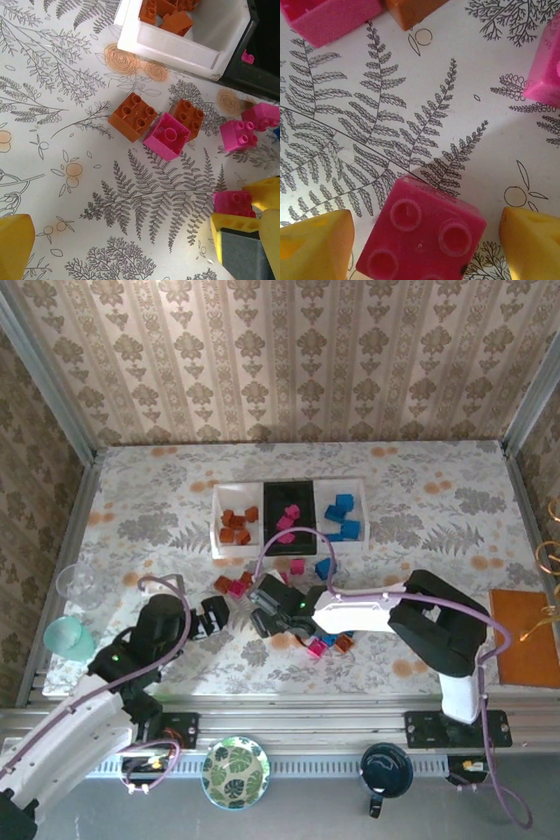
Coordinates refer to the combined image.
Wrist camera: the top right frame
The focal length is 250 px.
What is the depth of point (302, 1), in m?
0.086
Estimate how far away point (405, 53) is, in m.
0.103
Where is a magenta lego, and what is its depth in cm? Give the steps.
Pixel: (423, 238)
Edge pixels: (377, 220), (467, 264)
Span in pixels = sqrt((467 - 377)^2 + (264 - 220)^2) = 100 px
True span ≈ 3.1 cm
Depth = focal length * true span / span in pixels = 250 * 3.1 / 100 = 7.8 cm
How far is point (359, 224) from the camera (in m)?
0.097
